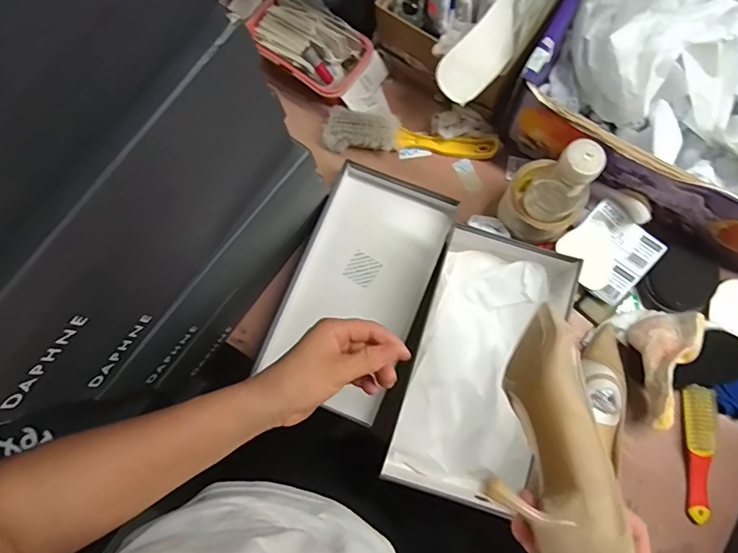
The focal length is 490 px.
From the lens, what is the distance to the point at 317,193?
60.0 cm

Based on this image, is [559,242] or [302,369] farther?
[559,242]

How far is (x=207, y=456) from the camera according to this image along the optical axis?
0.393 meters

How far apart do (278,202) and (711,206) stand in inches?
18.58

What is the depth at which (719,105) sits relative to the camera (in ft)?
1.779

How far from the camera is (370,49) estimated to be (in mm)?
656

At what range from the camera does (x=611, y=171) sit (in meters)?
0.579

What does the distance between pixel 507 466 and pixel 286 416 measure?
0.275 meters

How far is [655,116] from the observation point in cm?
56.0

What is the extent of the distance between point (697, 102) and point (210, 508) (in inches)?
25.98

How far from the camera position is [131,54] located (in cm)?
27.4

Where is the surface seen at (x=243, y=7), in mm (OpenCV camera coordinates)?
(-178, -387, 723)

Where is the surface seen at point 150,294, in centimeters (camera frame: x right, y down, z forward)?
(-17.8, 1.5, 42.0)

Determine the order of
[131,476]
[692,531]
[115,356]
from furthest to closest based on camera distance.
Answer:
[692,531]
[115,356]
[131,476]

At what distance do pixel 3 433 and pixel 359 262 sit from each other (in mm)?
400

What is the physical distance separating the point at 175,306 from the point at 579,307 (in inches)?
18.67

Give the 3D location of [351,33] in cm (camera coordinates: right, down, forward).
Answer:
(-2.2, -32.0, 65.2)

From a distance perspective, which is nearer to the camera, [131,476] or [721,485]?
[131,476]

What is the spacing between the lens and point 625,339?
0.588 m

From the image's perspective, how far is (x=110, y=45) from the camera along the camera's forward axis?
25.7cm

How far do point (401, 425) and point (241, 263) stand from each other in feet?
0.867

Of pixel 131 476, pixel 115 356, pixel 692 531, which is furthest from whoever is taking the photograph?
pixel 692 531

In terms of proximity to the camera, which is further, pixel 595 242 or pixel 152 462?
pixel 595 242
